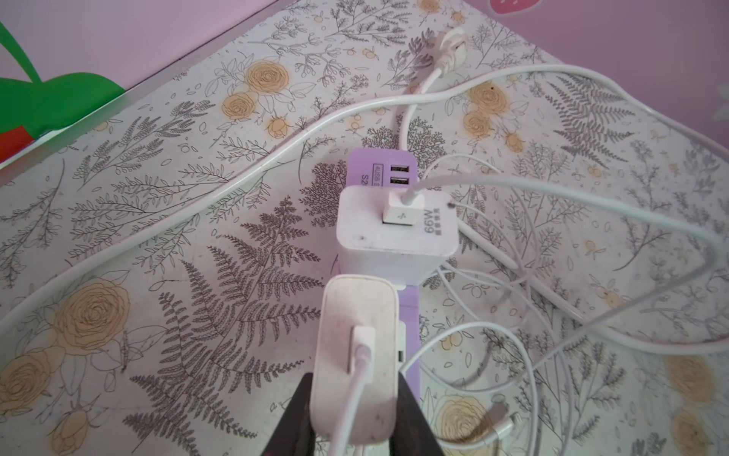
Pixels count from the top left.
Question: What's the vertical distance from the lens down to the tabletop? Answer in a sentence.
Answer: The camera is at 17.7 centimeters.

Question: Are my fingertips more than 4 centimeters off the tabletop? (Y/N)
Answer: Y

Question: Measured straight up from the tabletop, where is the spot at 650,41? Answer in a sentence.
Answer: Its height is 2.8 centimeters.

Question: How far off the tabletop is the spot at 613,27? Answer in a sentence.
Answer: Its height is 2.4 centimeters.

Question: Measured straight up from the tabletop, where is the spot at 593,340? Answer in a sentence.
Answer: Its height is 0.0 centimeters.

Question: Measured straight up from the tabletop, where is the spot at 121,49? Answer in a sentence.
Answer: It's 1.8 centimeters up.

